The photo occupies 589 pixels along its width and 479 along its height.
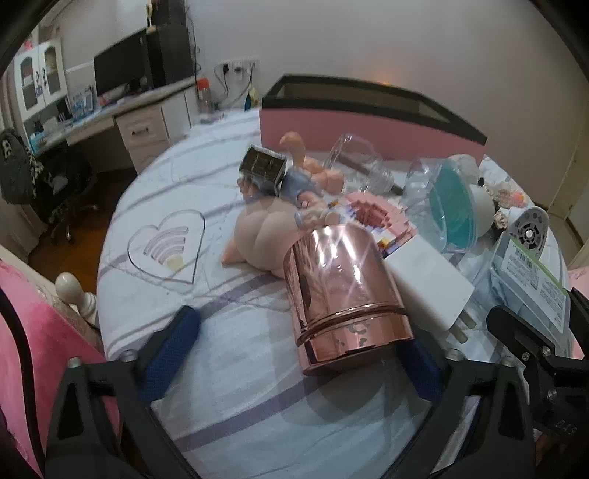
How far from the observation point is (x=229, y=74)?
103.6 cm

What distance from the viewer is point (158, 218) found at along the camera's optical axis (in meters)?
0.150

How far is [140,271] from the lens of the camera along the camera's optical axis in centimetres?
11.9

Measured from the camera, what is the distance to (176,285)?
113 mm

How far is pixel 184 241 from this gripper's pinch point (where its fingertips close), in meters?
0.076

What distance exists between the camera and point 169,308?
10.4cm

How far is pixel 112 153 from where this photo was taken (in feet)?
4.737

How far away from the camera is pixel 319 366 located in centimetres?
6.6

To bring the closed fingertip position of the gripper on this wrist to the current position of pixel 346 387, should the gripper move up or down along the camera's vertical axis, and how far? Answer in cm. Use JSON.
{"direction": "down", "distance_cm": 2.6}

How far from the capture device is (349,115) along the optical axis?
187 millimetres

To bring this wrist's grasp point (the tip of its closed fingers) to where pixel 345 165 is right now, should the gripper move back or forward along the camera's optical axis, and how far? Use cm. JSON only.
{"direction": "forward", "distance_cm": 3.2}

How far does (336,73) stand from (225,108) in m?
0.704

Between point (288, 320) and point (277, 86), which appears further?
point (277, 86)

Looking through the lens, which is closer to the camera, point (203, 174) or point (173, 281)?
point (173, 281)

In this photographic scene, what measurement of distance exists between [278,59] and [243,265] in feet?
4.437

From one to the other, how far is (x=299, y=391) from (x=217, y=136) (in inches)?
10.83

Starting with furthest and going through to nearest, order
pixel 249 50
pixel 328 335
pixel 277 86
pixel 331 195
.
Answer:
pixel 249 50
pixel 277 86
pixel 331 195
pixel 328 335

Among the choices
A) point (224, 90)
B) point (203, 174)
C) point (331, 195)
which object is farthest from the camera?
point (224, 90)

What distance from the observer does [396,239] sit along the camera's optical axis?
0.359 ft

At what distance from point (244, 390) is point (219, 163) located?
190 millimetres

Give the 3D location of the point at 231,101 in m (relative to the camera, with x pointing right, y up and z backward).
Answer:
(-0.358, 0.866, -1.169)

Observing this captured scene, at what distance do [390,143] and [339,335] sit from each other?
0.211m

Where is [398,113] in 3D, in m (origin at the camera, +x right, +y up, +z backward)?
(0.107, 0.127, -0.178)

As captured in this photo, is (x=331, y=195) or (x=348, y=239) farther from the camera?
(x=331, y=195)

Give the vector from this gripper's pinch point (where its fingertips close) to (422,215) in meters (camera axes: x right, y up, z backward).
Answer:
(0.102, 0.056, -0.021)

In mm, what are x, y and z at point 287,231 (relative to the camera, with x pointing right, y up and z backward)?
(-1, 5, -104)

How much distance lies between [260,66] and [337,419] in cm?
145.0
